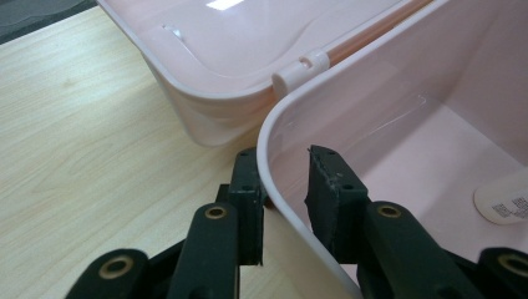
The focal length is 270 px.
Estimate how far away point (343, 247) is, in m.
0.08
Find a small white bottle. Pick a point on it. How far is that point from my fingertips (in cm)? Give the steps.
Where the fingertips would meet: at (287, 167), depth: about 11.4 cm
Small white bottle: at (501, 196), depth: about 19.1 cm
Ahead = object depth - fingertip depth = 19.1 - 11.4 = 7.7 cm
Right of the fingertips: about 15.9 cm
Down from the fingertips: about 2.6 cm
Distance = sqrt(ahead^2 + right^2 + down^2) = sqrt(7.7^2 + 15.9^2 + 2.6^2) = 17.9 cm
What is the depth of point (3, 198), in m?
0.20
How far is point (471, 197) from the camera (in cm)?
21.2
